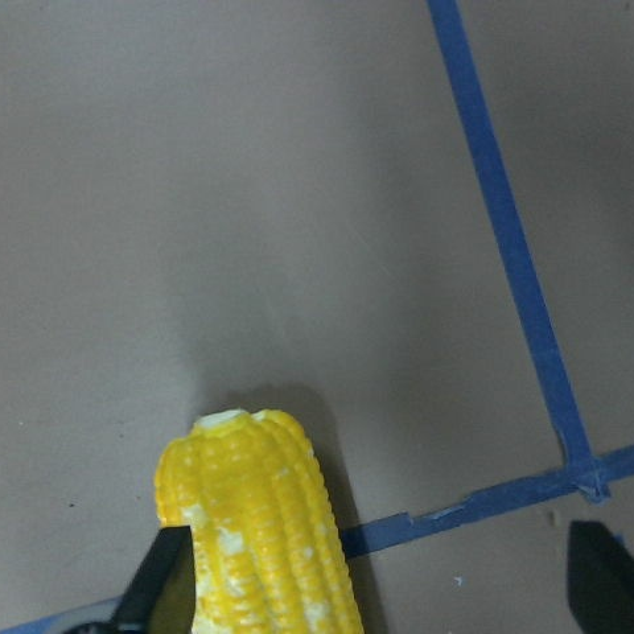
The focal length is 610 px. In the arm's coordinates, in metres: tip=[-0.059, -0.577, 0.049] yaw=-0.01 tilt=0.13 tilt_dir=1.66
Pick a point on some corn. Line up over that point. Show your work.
Corn: at (241, 481)
Spot straight below the gripper: (366, 487)
Error right in the picture ≈ -0.037 m
Error up in the picture ≈ 0.013 m
Picture right, in the arm's axes = (cos(yaw), sin(yaw)) = (cos(-0.01), sin(-0.01)) = (1.000, -0.010)
Picture up, in the arm's axes = (-sin(yaw), cos(yaw)) = (0.010, 1.000)
Move = error right × picture right + error up × picture up = -0.037 × (1.000, -0.010) + 0.013 × (0.010, 1.000) = (-0.037, 0.013) m
Goal = tip + move = (-0.059, -0.577) + (-0.037, 0.013) = (-0.096, -0.564) m
Length of the move = √((-0.037)² + 0.013²) = 0.039 m
Lined up already (within 0.02 m)? 0.039 ≥ 0.02, so no
